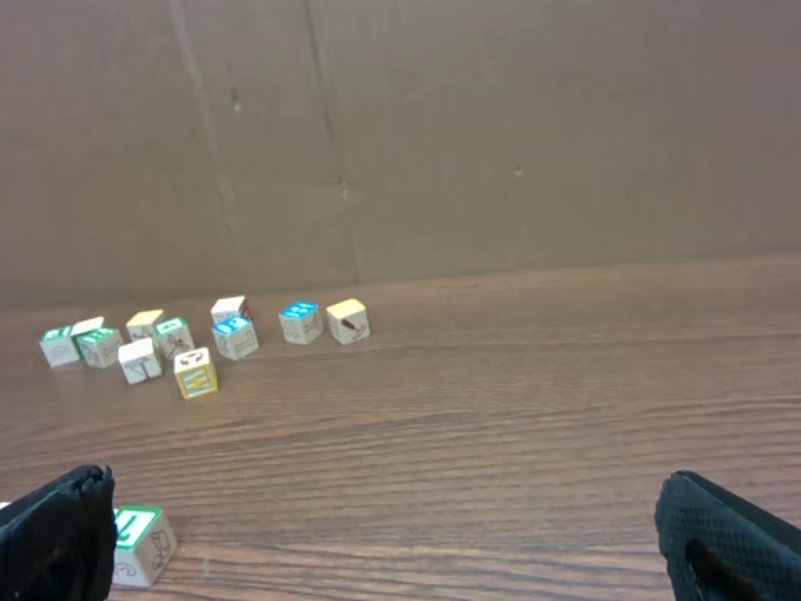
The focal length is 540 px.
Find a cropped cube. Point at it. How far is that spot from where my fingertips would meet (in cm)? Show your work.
Where the fingertips would meet: at (397, 497), depth ≈ 9.5 cm
Cropped cube: at (301, 318), depth ≈ 53.0 cm
Forward = object depth − fingertip depth = 53.0 − 9.5 = 43.5 cm
Right of the fingertips ≈ -9.5 cm
Down from the fingertips ≈ -1.6 cm
Distance = √(forward² + right² + down²) = √(43.5² + (-9.5)² + (-1.6)²) = 44.6 cm
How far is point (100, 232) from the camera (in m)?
0.70
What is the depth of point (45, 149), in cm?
66.1
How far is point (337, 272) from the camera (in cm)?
66.4
